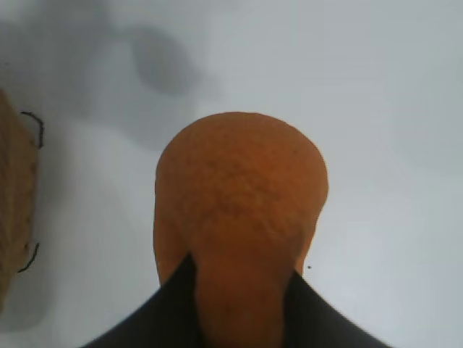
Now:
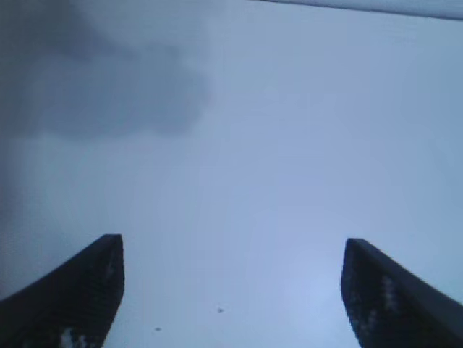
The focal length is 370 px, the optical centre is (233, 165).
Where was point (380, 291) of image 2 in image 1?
on the gripper
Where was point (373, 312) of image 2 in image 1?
on the gripper
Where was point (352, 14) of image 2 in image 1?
out of view
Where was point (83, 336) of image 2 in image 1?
on the gripper
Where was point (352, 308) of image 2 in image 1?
on the gripper
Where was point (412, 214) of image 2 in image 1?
[448, 147]
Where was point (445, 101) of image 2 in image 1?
out of view
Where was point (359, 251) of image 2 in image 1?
on the gripper
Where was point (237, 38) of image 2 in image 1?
out of view
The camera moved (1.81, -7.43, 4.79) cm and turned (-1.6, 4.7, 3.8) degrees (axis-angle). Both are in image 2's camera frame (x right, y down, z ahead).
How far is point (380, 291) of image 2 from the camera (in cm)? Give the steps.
In image 1: it moves with the camera, so can't triangulate
Estimated depth ≈ 9.6 cm
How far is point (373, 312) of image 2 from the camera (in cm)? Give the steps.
In image 1: it moves with the camera, so can't triangulate
Estimated depth ≈ 10.0 cm
